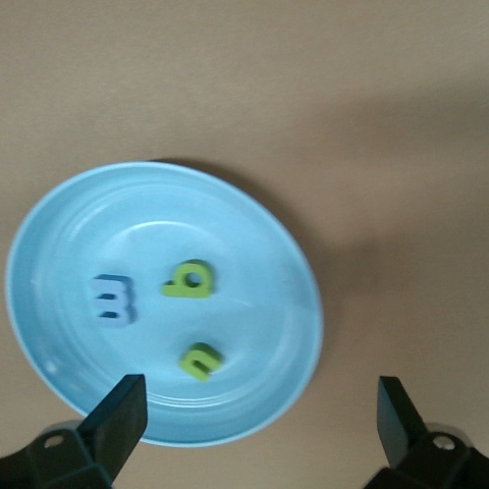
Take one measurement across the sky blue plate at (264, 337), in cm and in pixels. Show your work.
Actual span ≈ 19.8 cm
Opposite edges: (15, 238), (315, 368)
Span in the image = √((315 - 15)² + (368 - 238)²) = 327 px
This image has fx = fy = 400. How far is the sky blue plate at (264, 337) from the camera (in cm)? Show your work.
Distance from the camera = focal length · actual span / span in the image = 400 · 19.8 / 327 = 24.2 cm
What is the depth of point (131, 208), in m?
0.24
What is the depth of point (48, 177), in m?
0.25
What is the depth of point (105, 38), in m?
0.22
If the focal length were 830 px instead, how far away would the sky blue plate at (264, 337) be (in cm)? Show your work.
Distance from the camera = focal length · actual span / span in the image = 830 · 19.8 / 327 = 50.3 cm
